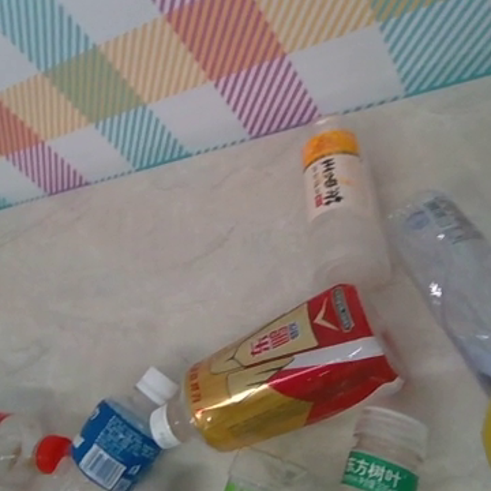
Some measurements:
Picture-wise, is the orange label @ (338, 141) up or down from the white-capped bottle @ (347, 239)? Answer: up
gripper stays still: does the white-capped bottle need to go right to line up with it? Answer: No.
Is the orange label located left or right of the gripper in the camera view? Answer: right
